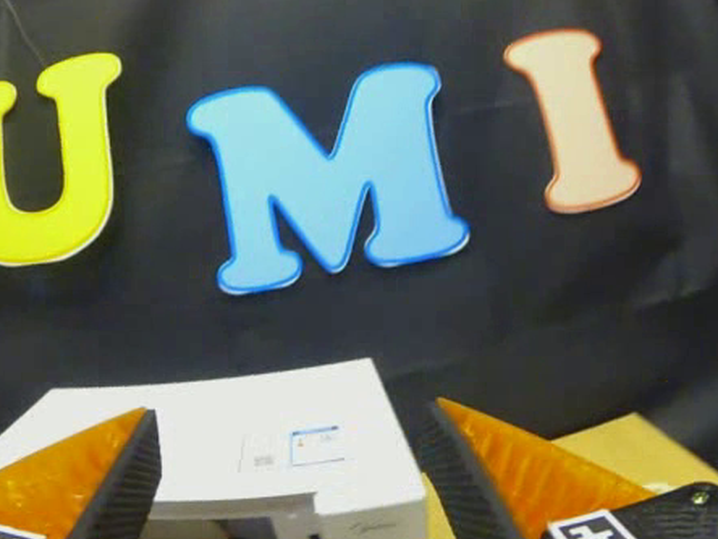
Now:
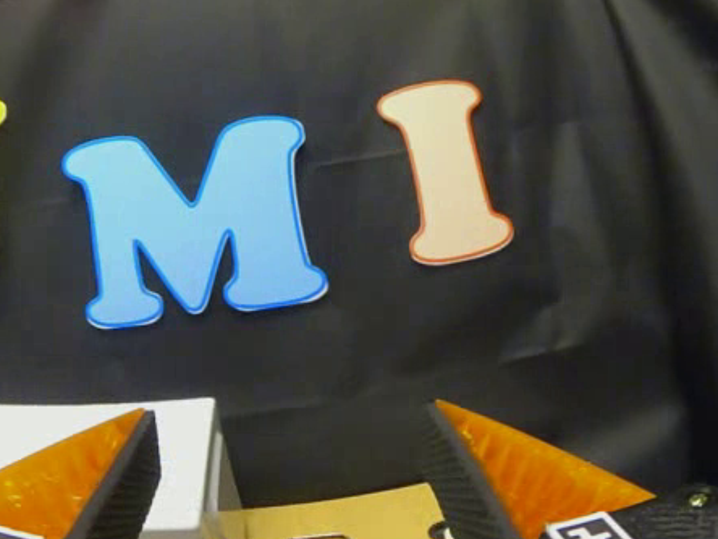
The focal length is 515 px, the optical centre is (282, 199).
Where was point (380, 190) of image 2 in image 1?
[513, 138]
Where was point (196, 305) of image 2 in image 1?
[336, 263]
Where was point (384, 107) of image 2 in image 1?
[511, 56]
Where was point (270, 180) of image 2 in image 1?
[409, 129]
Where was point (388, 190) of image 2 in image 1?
[521, 138]
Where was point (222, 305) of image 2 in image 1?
[363, 261]
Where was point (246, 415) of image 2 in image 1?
[396, 376]
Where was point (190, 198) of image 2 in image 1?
[327, 150]
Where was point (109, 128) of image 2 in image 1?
[236, 80]
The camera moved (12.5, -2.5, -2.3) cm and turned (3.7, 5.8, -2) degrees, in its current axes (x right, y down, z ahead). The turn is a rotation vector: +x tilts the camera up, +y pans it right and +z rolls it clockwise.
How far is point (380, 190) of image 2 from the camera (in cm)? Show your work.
Same point in image 1: (513, 138)
Lens distortion: too large to triangulate
Depth by eye ≈ 74.0 cm
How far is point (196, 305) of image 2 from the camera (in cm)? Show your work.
Same point in image 1: (336, 263)
Lens distortion: too large to triangulate
Depth by eye ≈ 69.4 cm
